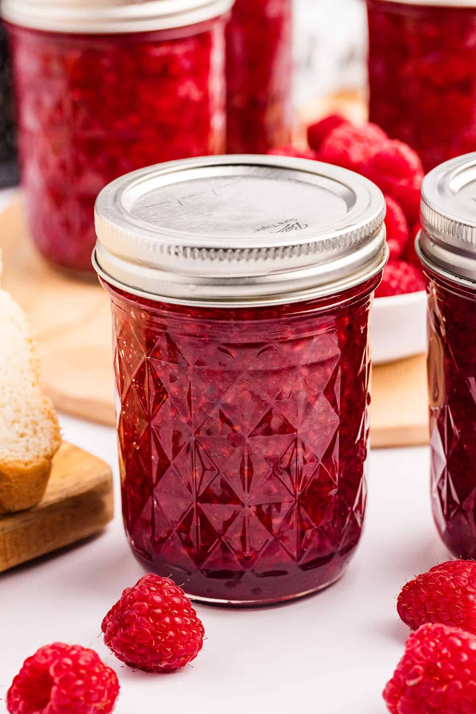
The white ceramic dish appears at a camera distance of 0.554 m.
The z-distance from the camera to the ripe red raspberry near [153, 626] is 0.426 m.
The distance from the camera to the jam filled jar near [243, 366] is 0.427 m.
